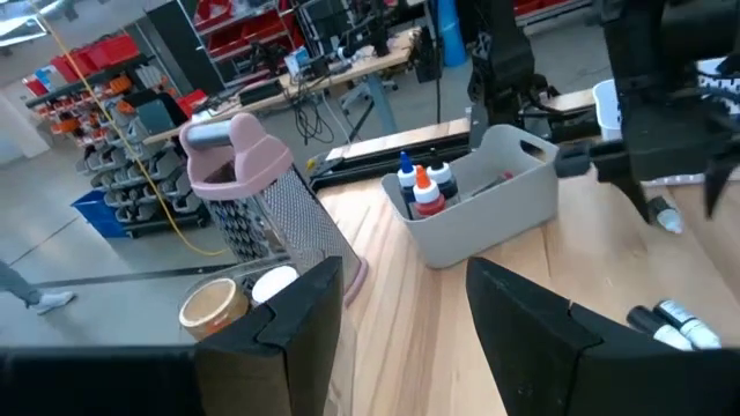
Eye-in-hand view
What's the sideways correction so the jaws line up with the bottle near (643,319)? My estimate is 20.4 centimetres right.
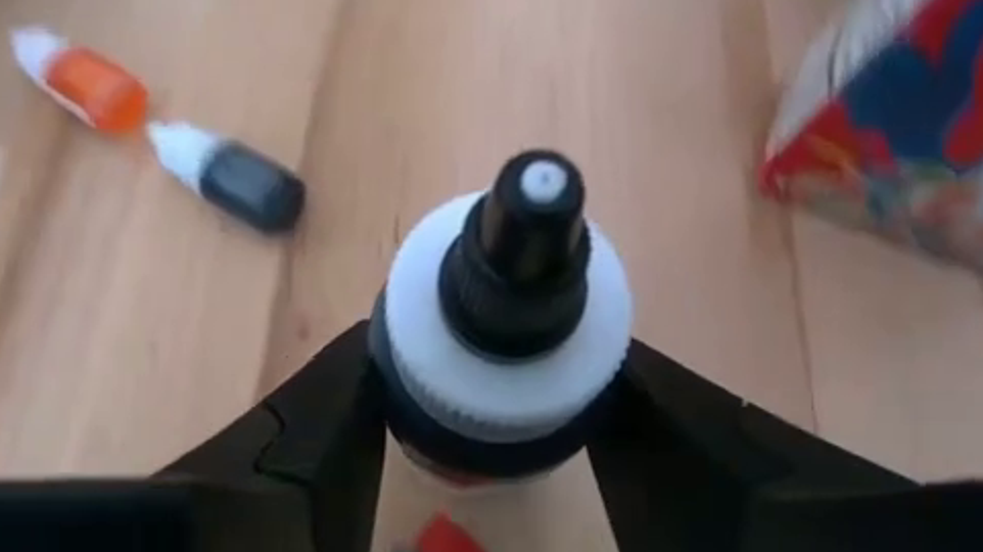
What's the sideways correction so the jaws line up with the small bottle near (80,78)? My estimate is 10.9 centimetres left.
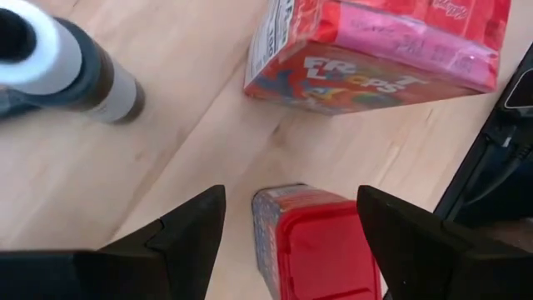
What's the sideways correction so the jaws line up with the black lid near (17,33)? My estimate is 8.4 centimetres left.
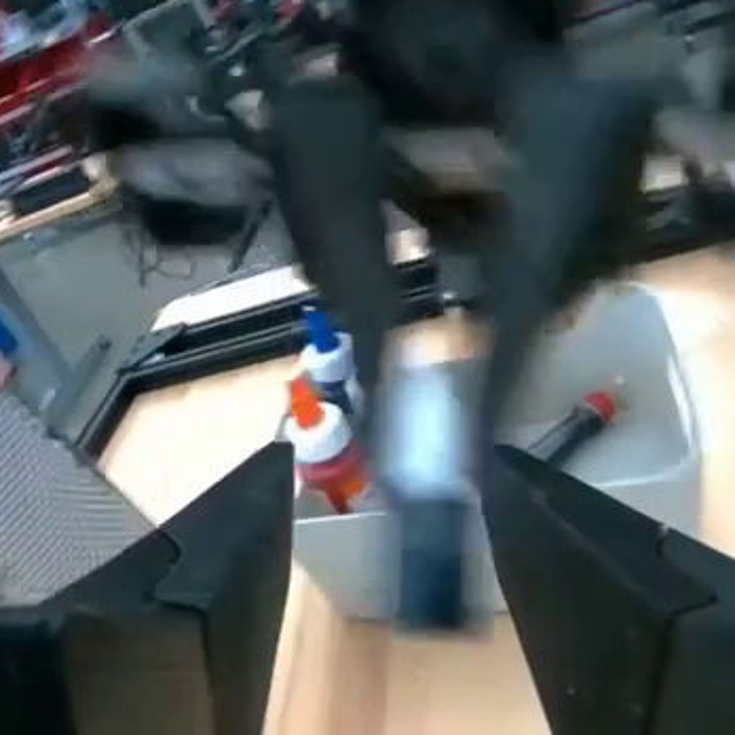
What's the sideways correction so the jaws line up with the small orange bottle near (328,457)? My estimate is 1.2 centimetres left.
